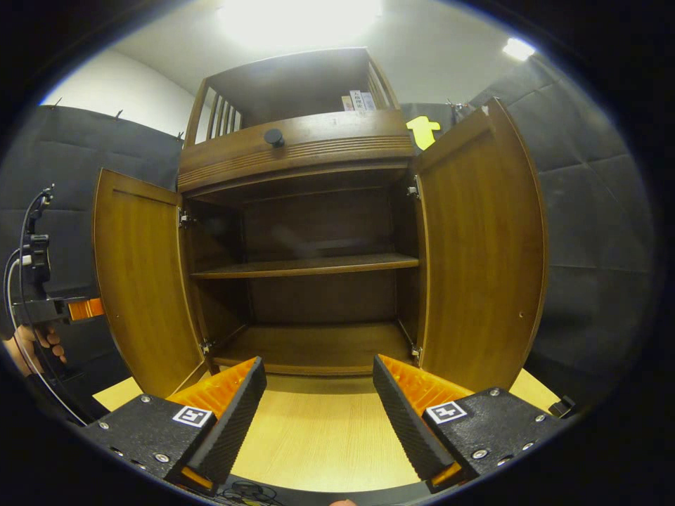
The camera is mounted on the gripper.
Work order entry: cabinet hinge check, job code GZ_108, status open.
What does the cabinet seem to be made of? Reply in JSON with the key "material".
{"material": "wood"}
Need depth of point (288, 93) from the camera.
67.8 centimetres
Given point (271, 292) and point (323, 420), return the one closer to the camera.
Point (323, 420)
distance point (271, 292) and the round knob at pixel (273, 136)
63.7 centimetres
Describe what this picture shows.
A wide-angle view past two black and orange gripper fingers shows an empty wooden cabinet with both doors open, standing on a pale wood-look surface, with a hand holding another device at the left.
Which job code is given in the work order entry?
GZ_108
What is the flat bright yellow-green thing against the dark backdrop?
It is a small T-shirt-shaped item.
